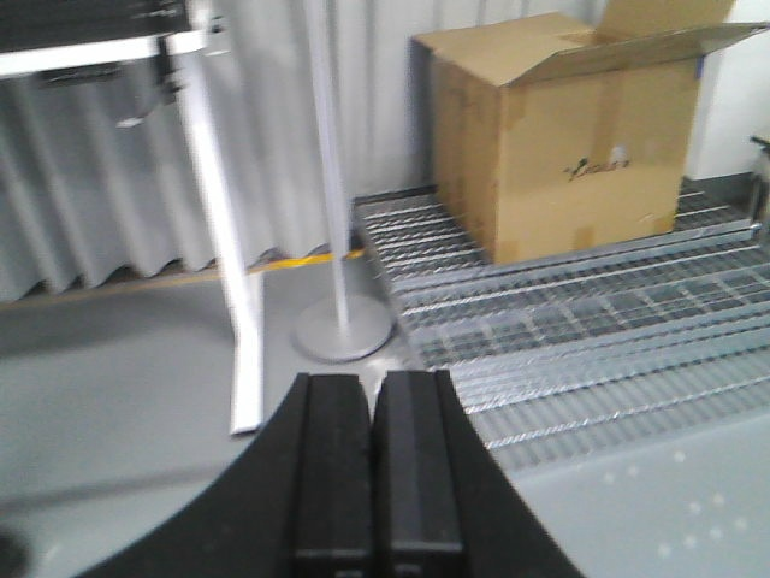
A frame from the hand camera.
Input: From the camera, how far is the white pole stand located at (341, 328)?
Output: 161.3 cm
